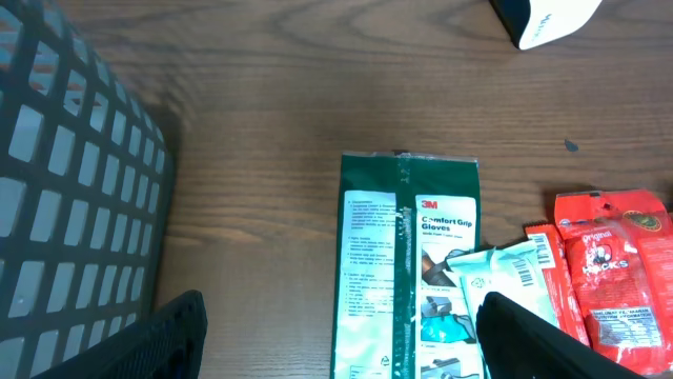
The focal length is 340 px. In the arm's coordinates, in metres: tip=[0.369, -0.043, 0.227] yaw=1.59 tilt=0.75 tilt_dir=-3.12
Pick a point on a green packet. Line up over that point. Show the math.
Green packet: pixel (410, 204)
Going straight down, the gripper lands at: (337, 297)
Error right in the picture ≈ 0.071 m
Error up in the picture ≈ 0.088 m
Picture right, in the arm's axes = (cos(yaw), sin(yaw)) = (cos(1.59), sin(1.59)) = (-0.019, 1.000)
Picture up, in the arm's axes = (-sin(yaw), cos(yaw)) = (-1.000, -0.019)
Move = error right × picture right + error up × picture up = 0.071 × (-0.019, 1.000) + 0.088 × (-1.000, -0.019) = (-0.089, 0.069) m
New position = tip + move = (0.369, -0.043) + (-0.089, 0.069) = (0.280, 0.026) m
Distance to move = √((-0.089)² + 0.069²) = 0.113 m
Lined up already (within 0.02 m)? 0.113 ≥ 0.02, so no
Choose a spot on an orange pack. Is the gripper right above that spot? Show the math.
Orange pack: pixel (615, 226)
Going straight down, the gripper lands at: (337, 297)
Error right in the picture ≈ 0.249 m
Error up in the picture ≈ 0.062 m
Picture right, in the arm's axes = (cos(yaw), sin(yaw)) = (cos(1.59), sin(1.59)) = (-0.019, 1.000)
Picture up, in the arm's axes = (-sin(yaw), cos(yaw)) = (-1.000, -0.019)
Move = error right × picture right + error up × picture up = 0.249 × (-0.019, 1.000) + 0.062 × (-1.000, -0.019) = (-0.067, 0.248) m
New position = tip + move = (0.369, -0.043) + (-0.067, 0.248) = (0.302, 0.205) m
Distance to move = √((-0.067)² + 0.248²) = 0.257 m
Lined up (within 0.02 m)? 0.257 ≥ 0.02, so no
